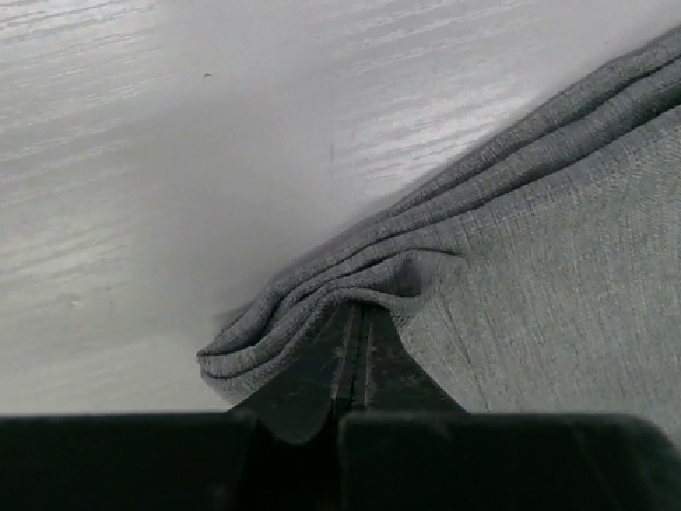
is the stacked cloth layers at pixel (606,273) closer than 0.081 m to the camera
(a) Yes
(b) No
b

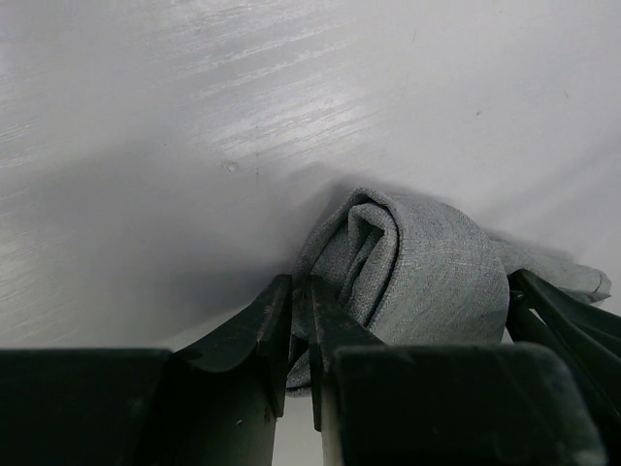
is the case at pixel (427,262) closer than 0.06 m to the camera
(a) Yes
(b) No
b

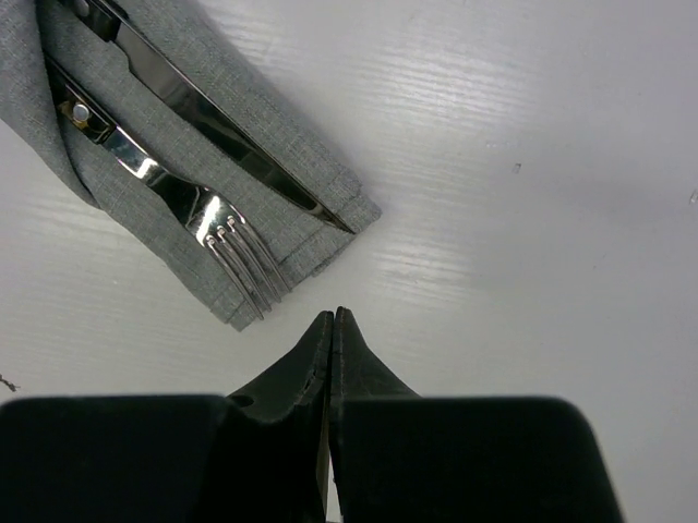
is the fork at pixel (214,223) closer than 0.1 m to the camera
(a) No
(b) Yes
a

